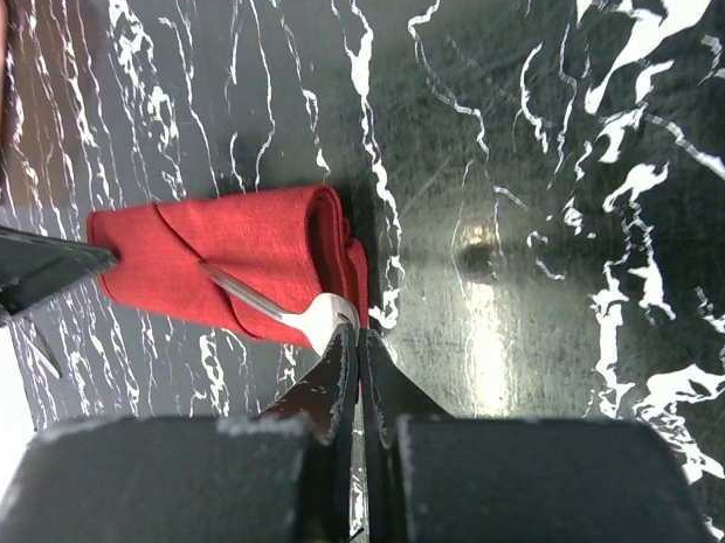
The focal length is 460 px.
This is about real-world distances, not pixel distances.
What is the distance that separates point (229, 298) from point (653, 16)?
0.247m

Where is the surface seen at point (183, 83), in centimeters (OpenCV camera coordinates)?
(-12.5, -13.1, 31.8)

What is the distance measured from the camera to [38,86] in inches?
18.32

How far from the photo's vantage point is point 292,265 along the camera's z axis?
0.237 m

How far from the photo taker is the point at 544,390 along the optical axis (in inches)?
7.91

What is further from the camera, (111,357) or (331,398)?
(111,357)

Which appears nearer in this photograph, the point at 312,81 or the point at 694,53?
the point at 694,53

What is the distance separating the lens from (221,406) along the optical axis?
0.367m

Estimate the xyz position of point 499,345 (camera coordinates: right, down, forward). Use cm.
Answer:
(6.3, 3.4, 21.0)

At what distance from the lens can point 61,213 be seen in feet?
1.605

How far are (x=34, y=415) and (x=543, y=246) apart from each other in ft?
2.677

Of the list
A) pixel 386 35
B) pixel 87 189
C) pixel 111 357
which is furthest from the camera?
pixel 111 357

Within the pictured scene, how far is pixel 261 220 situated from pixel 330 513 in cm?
20.3

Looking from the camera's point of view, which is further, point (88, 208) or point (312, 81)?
point (88, 208)

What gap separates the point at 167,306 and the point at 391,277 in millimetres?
180

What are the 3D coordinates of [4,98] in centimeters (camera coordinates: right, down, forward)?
(-41.2, -19.9, 52.5)

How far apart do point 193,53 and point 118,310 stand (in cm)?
26.6

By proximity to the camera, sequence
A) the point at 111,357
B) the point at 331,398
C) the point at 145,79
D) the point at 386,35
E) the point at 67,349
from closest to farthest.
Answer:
the point at 331,398
the point at 386,35
the point at 145,79
the point at 111,357
the point at 67,349

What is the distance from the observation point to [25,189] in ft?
1.777

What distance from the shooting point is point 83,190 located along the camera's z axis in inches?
17.51

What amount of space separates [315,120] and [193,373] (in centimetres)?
24.3

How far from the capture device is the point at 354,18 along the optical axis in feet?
0.737

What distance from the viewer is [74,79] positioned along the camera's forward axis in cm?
41.5
